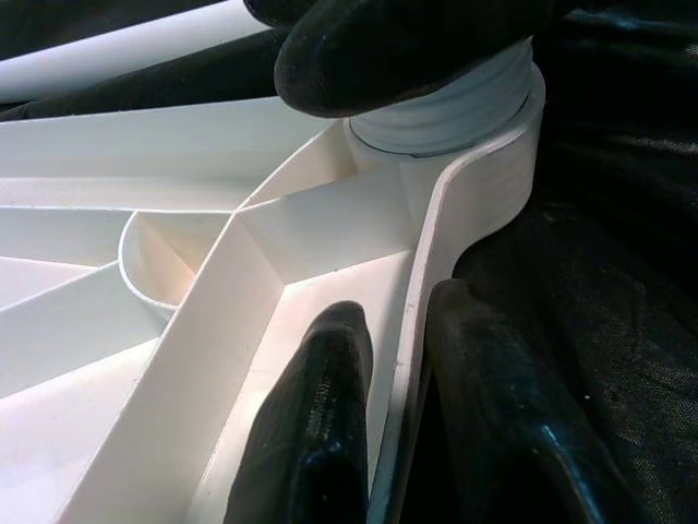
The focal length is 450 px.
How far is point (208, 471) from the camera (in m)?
0.12
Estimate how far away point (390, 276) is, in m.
0.14
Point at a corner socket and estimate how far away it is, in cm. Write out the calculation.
Position in the image: (458, 115)
Edge pixels: (373, 148), (534, 77)
Size in the image = √((534 - 373)² + (148 - 77)²) = 176 px
True size ≈ 4.7 cm
Depth = focal length · true size / size in the image = 450 · 4.7 / 176 = 12.0 cm
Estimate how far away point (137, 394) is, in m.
0.10
